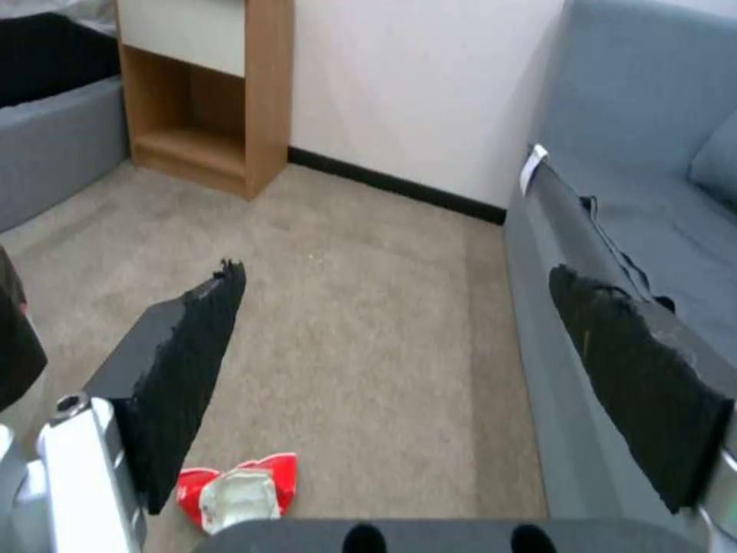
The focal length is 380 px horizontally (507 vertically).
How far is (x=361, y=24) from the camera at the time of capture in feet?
3.93

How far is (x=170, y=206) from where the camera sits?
1.04 meters

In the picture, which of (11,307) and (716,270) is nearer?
(11,307)

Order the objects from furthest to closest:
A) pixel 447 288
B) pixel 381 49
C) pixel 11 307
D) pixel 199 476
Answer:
pixel 381 49 → pixel 447 288 → pixel 199 476 → pixel 11 307

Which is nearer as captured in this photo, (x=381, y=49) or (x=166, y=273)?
(x=166, y=273)

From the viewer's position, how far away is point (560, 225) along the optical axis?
0.71 m

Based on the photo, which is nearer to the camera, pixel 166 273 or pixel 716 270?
pixel 716 270

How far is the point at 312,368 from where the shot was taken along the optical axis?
72.4 cm

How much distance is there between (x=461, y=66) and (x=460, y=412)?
85.8 cm

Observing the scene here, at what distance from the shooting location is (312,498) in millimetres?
546

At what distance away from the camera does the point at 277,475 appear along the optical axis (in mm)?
518

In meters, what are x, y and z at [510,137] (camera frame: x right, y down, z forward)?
(0.471, -0.357, 1.246)

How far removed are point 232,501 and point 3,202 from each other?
31.45 inches

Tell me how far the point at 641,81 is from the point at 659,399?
117.9 centimetres

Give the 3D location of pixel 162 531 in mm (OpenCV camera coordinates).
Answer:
(-269, 245, 482)

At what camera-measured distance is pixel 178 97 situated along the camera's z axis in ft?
4.26

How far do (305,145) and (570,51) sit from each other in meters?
0.88

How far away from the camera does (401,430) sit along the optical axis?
0.66 meters

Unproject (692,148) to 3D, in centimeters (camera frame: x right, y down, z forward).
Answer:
(84.5, -25.8, 97.4)

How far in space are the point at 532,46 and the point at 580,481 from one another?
99.4cm

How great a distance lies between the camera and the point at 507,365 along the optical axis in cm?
83.5

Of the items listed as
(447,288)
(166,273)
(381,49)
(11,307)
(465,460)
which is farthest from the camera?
(381,49)

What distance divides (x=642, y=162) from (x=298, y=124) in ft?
3.55
